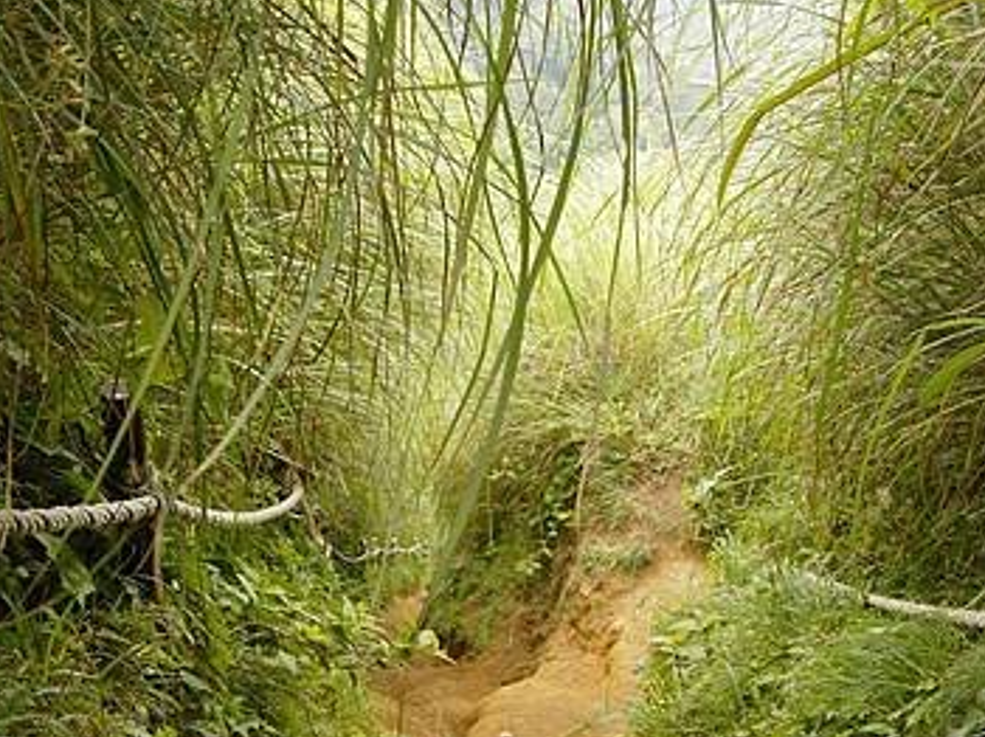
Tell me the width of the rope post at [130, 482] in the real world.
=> About 0.08 meters
